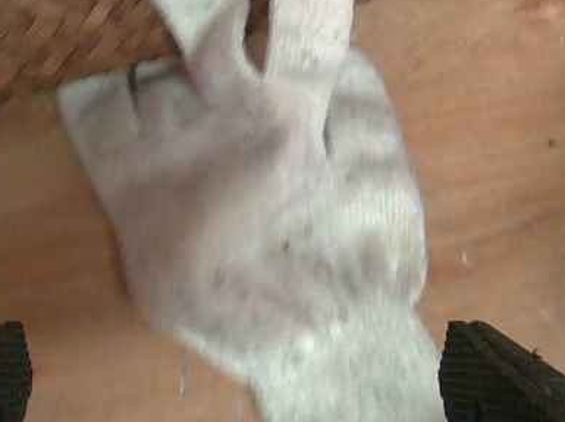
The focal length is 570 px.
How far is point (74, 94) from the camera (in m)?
0.224
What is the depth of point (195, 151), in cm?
19.8
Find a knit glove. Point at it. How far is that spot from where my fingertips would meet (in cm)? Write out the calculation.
Where the fingertips would meet: pixel (234, 350), depth ≈ 9.5 cm
Knit glove: pixel (257, 192), depth ≈ 18.5 cm
Ahead = object depth − fingertip depth = 18.5 − 9.5 = 9.0 cm
Right of the fingertips ≈ 0.8 cm
Down from the fingertips ≈ -2.0 cm
Distance = √(ahead² + right² + down²) = √(9.0² + 0.8² + (-2.0)²) = 9.3 cm
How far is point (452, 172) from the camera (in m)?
0.236
